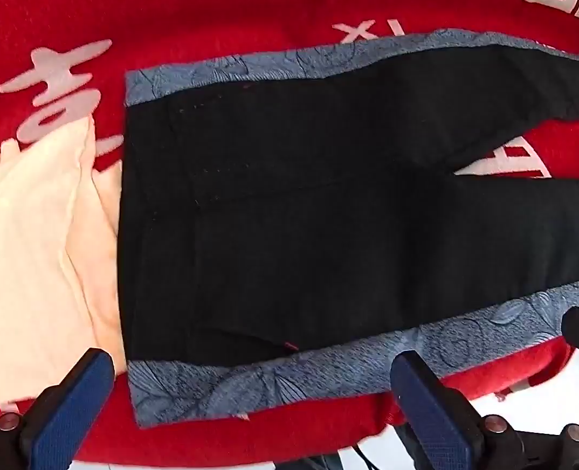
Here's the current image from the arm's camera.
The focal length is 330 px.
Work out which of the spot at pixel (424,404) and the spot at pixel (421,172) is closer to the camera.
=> spot at pixel (424,404)
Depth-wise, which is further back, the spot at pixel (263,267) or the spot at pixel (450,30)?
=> spot at pixel (450,30)
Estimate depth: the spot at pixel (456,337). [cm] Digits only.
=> 26.5
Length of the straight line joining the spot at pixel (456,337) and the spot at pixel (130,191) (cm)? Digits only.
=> 32.7
